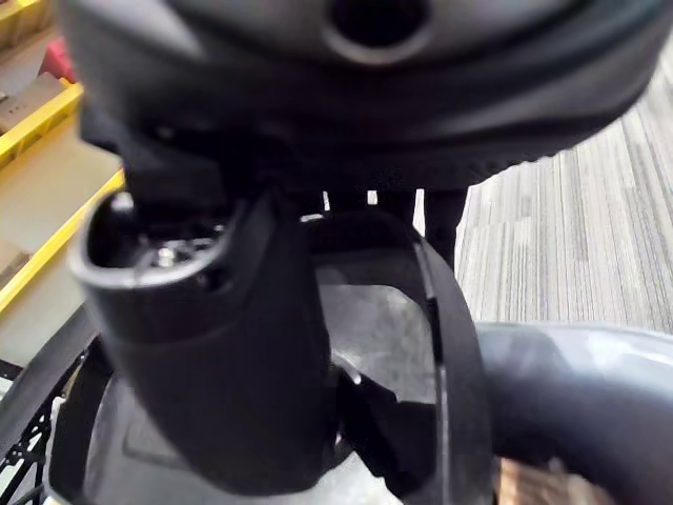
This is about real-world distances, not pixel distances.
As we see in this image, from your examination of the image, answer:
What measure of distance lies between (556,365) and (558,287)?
69.4cm

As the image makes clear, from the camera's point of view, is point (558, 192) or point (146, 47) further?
point (558, 192)

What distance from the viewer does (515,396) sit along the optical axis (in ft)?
0.241

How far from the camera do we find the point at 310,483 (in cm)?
7.5

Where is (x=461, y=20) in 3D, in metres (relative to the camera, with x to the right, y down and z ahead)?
(0.016, -0.032, 0.043)

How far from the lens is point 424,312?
0.288ft

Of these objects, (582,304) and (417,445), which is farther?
(582,304)

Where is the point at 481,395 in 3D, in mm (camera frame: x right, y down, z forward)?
(27, 26, 62)

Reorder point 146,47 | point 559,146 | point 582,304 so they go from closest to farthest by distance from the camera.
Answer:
1. point 146,47
2. point 559,146
3. point 582,304

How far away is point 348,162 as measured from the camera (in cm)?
5.9

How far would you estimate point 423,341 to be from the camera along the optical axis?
8.9 centimetres

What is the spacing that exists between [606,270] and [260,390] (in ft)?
2.498

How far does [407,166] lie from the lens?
0.062 metres

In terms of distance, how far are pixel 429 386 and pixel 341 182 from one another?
0.052m

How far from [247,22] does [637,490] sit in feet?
0.375

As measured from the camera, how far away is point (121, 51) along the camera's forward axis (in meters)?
0.047

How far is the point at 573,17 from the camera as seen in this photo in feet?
0.148

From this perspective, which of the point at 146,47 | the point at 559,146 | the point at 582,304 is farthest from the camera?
the point at 582,304

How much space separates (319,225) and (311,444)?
63 mm

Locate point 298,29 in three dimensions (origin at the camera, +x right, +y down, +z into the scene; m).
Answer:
(-0.006, -0.031, 0.044)

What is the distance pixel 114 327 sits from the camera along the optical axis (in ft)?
0.164

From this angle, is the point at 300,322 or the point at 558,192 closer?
the point at 300,322

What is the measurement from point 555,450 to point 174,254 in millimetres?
81
